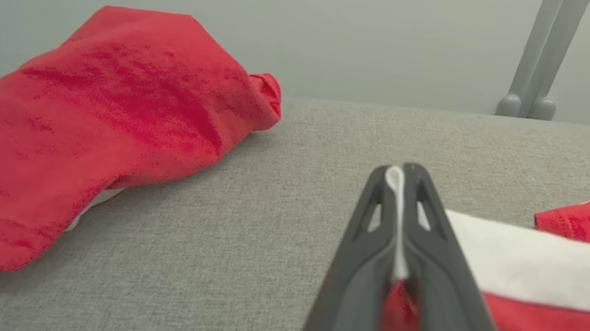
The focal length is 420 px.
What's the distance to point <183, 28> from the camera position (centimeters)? About 27 centimeters from the camera.
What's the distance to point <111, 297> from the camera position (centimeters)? About 22 centimeters from the camera.
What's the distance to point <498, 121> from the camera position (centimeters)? About 38 centimeters from the camera.
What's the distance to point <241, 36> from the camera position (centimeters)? About 65 centimeters from the camera.
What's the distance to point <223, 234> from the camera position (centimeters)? About 25 centimeters from the camera.
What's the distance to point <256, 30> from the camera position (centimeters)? About 64 centimeters from the camera.
